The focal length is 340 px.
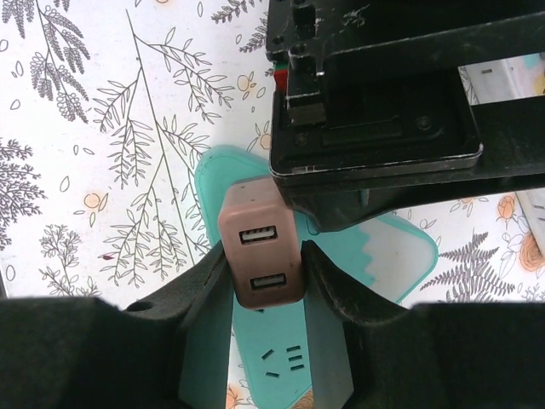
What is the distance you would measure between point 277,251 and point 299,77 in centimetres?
5.8

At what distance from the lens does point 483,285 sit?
0.882ft

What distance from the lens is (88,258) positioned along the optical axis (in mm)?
173

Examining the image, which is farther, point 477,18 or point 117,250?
point 117,250

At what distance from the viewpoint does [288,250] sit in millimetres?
115

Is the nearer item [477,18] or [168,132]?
[477,18]

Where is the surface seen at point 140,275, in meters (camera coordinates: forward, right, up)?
(0.183, -0.073, -0.040)

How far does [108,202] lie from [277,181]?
119 millimetres

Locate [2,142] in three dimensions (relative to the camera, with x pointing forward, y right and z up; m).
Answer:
(0.152, -0.125, 0.028)

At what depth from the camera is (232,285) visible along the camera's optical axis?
9.6 centimetres

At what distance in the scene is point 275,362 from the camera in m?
0.182

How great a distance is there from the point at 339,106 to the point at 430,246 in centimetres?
12.1

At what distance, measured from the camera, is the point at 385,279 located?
17.9 centimetres

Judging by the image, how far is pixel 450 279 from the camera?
25.6 centimetres

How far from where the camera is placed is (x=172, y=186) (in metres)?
0.179

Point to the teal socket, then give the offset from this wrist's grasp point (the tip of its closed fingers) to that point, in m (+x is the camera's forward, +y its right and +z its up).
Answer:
(399, 247), offset (0.027, 0.068, -0.004)

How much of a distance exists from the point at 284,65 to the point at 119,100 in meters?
0.105

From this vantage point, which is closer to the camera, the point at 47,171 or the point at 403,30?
the point at 403,30
